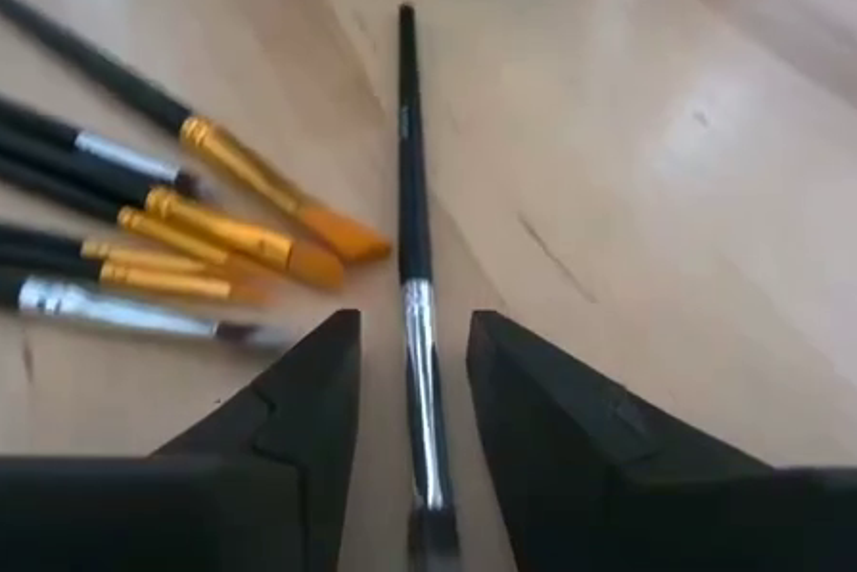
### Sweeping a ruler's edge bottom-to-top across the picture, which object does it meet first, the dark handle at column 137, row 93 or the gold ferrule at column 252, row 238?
the gold ferrule

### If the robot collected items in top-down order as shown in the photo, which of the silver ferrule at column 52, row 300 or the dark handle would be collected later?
the silver ferrule

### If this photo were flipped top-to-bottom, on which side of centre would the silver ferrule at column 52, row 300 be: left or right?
left

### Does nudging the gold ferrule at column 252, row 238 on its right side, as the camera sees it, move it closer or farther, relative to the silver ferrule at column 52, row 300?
closer

